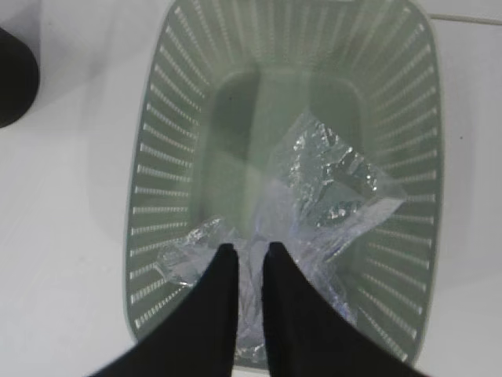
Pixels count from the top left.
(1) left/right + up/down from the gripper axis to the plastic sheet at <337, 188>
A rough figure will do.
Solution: It's 7 centimetres right and 5 centimetres down in the gripper's frame.
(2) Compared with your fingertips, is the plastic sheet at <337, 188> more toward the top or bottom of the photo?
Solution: The plastic sheet at <337, 188> is closer to the top edge than the fingertips.
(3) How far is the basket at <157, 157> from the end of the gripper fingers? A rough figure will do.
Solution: I'd put it at 13 centimetres.
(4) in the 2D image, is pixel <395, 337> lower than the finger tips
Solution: Yes.
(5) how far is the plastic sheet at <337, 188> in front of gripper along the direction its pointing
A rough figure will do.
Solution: Still 14 centimetres.
